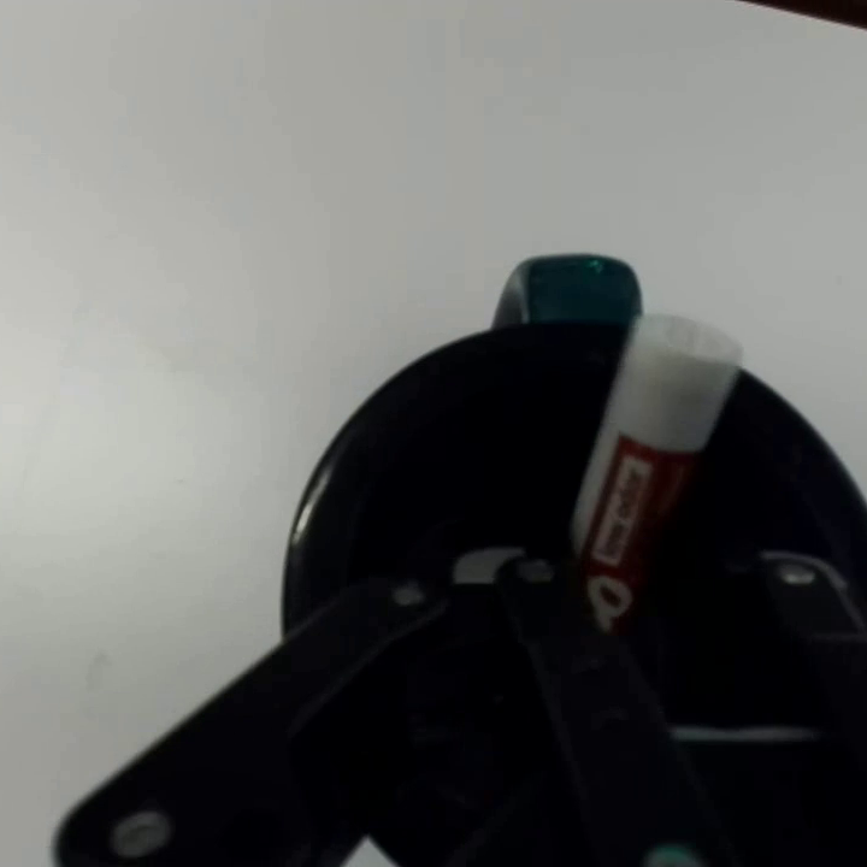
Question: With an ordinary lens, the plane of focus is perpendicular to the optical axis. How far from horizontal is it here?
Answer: 21 deg.

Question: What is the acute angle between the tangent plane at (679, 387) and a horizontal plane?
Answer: 39 deg.

